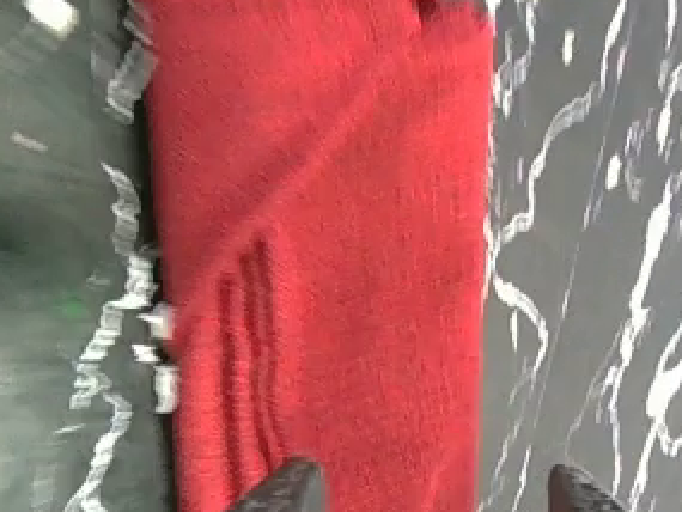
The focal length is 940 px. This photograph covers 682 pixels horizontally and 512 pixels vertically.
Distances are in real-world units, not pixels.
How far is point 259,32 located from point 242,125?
18mm

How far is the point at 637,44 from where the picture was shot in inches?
12.05

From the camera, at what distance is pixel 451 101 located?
22.5 cm

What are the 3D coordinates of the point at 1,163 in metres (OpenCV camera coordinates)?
(-0.066, -0.018, 0.196)

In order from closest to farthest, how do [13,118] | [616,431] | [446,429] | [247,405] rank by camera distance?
[13,118] < [247,405] < [446,429] < [616,431]

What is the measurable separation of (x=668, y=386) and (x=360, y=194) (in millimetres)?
203

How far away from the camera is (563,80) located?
28.8 centimetres

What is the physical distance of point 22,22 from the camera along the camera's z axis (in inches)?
7.62

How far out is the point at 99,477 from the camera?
22.1 centimetres

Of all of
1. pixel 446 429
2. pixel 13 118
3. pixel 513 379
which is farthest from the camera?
pixel 513 379

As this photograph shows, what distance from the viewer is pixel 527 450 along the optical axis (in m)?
0.315

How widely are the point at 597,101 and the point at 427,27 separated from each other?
0.104 m

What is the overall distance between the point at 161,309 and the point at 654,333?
0.674ft

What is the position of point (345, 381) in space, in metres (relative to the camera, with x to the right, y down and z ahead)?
(0.001, 0.031, 0.231)

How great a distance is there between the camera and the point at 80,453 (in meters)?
0.217

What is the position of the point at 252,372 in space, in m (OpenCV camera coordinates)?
(-0.020, 0.027, 0.219)

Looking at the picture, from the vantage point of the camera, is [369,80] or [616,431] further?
[616,431]

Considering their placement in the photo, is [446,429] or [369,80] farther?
[446,429]

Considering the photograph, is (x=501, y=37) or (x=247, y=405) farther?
(x=501, y=37)

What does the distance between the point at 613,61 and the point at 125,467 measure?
0.638 ft

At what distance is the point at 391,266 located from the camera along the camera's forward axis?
231 millimetres

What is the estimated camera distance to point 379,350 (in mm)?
234

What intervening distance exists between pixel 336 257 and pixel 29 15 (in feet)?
0.260
